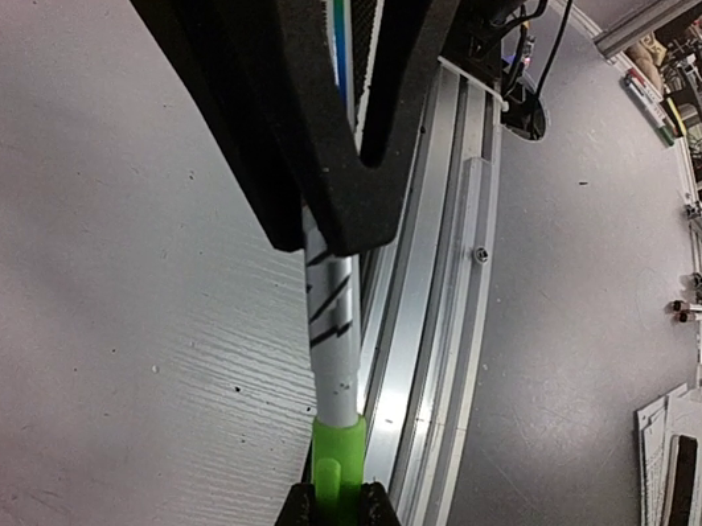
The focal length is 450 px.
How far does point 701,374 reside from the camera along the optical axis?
1.551ft

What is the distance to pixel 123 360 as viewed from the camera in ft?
0.671

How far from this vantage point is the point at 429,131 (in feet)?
1.081

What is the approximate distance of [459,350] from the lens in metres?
0.286

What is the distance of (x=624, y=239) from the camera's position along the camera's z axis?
1.400 ft

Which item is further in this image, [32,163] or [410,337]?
[410,337]

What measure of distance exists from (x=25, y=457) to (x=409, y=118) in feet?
0.748

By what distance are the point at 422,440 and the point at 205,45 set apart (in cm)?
24.7

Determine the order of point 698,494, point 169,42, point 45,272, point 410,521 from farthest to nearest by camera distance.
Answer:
point 698,494 → point 410,521 → point 45,272 → point 169,42

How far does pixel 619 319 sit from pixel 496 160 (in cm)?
20.4

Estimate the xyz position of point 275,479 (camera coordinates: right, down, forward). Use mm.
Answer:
(-41, 118, 224)

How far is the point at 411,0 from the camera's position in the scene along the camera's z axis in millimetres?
73

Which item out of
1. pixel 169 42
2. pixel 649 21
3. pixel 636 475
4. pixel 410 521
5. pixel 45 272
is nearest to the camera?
pixel 169 42

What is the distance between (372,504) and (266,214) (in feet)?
0.195

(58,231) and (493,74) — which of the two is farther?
(493,74)

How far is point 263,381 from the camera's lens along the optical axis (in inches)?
9.29

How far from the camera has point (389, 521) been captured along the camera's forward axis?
7.4cm

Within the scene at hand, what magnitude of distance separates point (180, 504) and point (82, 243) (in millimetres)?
145

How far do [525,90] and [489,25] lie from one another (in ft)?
0.241

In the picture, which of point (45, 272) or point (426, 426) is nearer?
point (45, 272)

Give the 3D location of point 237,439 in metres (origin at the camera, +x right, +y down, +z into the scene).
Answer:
(-0.060, 0.093, 0.221)

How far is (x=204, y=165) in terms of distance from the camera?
0.823 feet

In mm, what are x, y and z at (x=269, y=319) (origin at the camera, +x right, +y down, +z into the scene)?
(-46, 31, 246)
